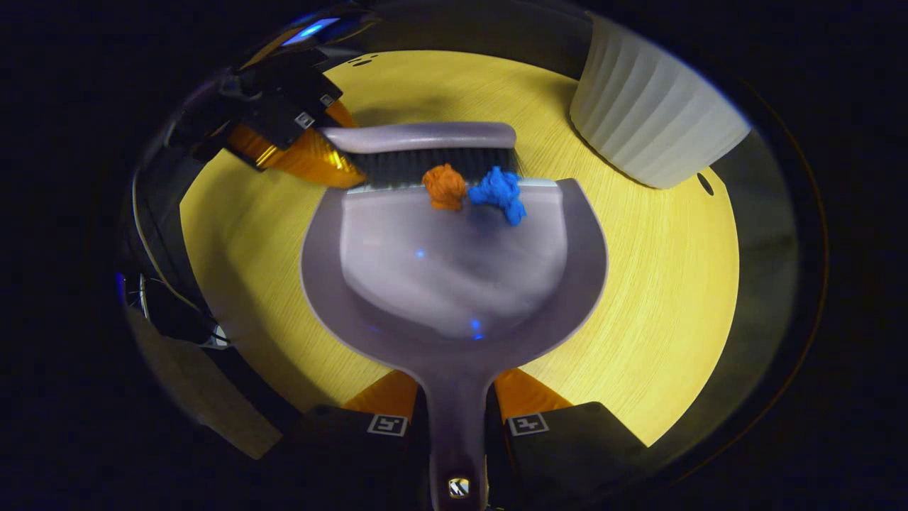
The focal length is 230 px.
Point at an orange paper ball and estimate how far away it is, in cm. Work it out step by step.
Location: (445, 187)
Edges: (429, 196), (466, 181)
Apparent span = sqrt((466 - 429)^2 + (196 - 181)^2) = 40 px
True span ≈ 3.0 cm
Distance = focal length * true span / apparent span = 230 * 3.0 / 40 = 17.2 cm
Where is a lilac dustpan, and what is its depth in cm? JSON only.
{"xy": [454, 262], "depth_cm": 17.4}
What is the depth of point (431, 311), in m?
0.165
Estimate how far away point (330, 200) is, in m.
0.164
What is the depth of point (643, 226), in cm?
17.2
